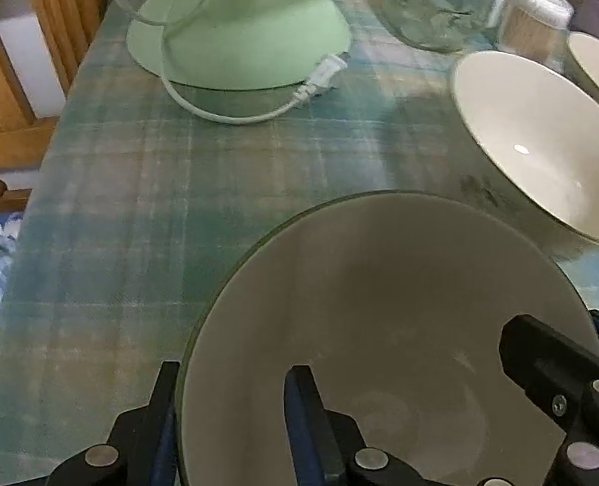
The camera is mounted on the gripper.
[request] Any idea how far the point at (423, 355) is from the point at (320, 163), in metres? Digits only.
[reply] 0.129
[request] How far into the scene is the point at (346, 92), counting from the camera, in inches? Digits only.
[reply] 10.9
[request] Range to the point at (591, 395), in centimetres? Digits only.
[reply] 7.1
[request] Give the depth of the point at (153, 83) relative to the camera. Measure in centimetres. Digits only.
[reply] 26.3
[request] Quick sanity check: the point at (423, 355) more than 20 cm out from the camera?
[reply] no
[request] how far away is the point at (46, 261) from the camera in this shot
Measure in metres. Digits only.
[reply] 0.186
